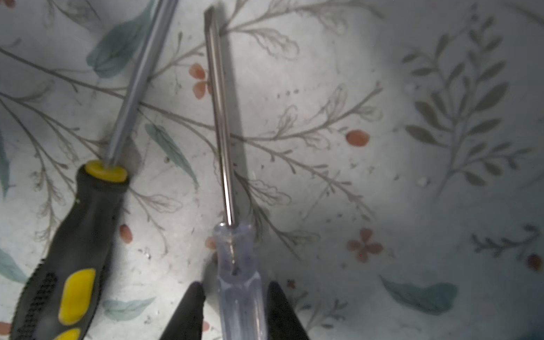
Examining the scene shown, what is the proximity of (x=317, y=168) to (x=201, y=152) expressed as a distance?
0.044 metres

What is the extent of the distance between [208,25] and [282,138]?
0.046m

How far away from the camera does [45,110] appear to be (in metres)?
0.082

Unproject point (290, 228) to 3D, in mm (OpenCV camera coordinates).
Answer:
(6, 21, 95)

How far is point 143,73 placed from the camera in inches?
3.09

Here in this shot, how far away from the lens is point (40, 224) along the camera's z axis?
9.1 cm

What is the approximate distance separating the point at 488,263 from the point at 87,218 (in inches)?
5.74

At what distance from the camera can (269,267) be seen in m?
0.098

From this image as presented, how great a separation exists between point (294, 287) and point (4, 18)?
154 mm

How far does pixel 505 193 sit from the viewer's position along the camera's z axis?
0.314 ft

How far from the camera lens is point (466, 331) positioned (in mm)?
105

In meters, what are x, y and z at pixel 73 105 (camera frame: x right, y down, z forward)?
(-0.080, -0.024, 0.083)

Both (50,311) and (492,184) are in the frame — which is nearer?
(50,311)

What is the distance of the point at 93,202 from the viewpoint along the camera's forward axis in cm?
7.5

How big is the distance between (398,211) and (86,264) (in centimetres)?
11.6

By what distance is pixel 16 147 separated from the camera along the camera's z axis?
8.4cm

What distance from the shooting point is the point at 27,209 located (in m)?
0.089

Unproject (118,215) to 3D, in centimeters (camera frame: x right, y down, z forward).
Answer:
(-6.5, 1.8, 9.1)
